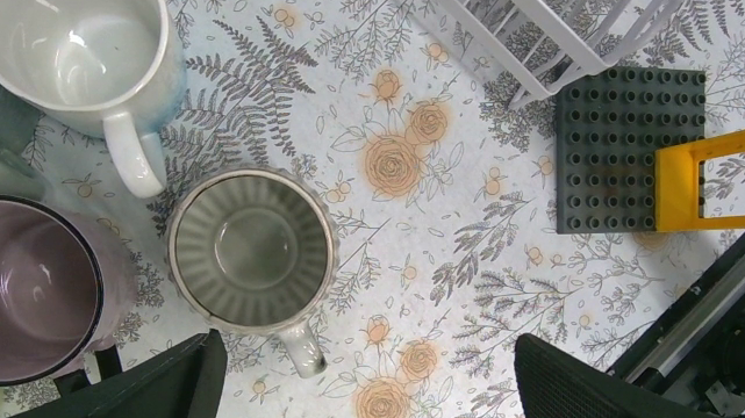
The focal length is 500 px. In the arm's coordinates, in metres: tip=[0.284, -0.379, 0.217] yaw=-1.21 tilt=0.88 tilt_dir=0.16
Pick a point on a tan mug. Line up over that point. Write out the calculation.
Tan mug: pixel (253, 240)
Going straight down, the gripper lands at: (316, 306)
Offset right in the picture ≈ -0.033 m
Offset up in the picture ≈ 0.038 m
Picture right, in the arm's axes = (cos(yaw), sin(yaw)) = (cos(-1.21), sin(-1.21)) = (0.353, -0.936)
Picture up, in the arm's axes = (-sin(yaw), cos(yaw)) = (0.936, 0.353)
Move = offset right * picture right + offset up * picture up = -0.033 * (0.353, -0.936) + 0.038 * (0.936, 0.353) = (0.024, 0.044) m
New position = tip + move = (0.284, -0.379) + (0.024, 0.044) = (0.308, -0.335) m
Distance to move = sqrt(0.024^2 + 0.044^2) = 0.050 m
Lined up already (within 0.02 m)? 0.050 >= 0.02, so no
